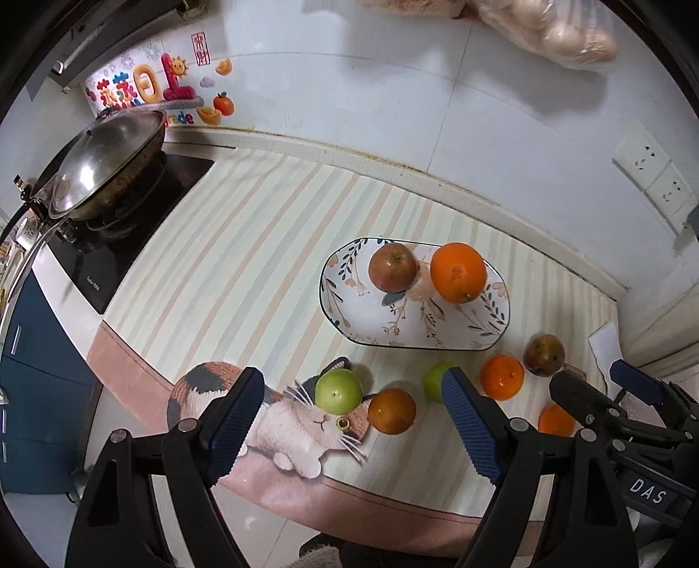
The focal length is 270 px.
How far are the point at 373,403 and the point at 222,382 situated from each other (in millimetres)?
198

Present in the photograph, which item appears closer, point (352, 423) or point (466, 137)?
point (352, 423)

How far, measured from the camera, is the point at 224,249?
0.396 meters

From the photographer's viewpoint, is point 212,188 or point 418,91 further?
point 212,188

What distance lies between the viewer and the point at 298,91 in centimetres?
35.9

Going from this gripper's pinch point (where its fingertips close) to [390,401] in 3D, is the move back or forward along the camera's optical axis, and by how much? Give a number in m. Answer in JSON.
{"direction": "forward", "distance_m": 0.142}

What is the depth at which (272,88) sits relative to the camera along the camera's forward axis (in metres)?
0.361

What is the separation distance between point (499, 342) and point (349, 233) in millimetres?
289

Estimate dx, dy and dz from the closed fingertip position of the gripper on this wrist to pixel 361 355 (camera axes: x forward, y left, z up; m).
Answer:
(0.211, -0.013, -0.041)

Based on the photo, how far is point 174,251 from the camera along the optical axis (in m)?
0.391

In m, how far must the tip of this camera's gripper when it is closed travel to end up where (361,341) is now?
0.192

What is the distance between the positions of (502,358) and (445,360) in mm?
79

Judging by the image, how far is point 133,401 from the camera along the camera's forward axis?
28.5 cm

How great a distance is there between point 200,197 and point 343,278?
13.29 inches

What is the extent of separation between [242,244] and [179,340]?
18.0 centimetres

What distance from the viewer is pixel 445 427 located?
0.305 metres

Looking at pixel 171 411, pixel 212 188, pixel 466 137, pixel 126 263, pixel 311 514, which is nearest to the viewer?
pixel 311 514

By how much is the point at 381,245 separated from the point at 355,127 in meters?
0.221

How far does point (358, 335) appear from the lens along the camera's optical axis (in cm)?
33.0

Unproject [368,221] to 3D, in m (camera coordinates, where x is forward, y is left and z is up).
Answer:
(0.431, -0.028, 0.124)

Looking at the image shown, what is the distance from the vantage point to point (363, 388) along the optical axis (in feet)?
1.065

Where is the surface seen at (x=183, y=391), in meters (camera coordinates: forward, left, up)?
(0.303, 0.233, -0.132)

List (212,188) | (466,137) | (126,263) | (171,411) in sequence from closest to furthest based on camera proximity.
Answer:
(171,411)
(466,137)
(126,263)
(212,188)

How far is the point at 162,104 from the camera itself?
42.9 centimetres

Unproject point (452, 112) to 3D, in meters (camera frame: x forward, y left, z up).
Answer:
(0.306, -0.148, 0.269)

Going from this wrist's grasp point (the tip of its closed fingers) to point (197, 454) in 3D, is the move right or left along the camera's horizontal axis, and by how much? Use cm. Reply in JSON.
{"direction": "left", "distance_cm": 4.7}

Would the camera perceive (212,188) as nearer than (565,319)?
No
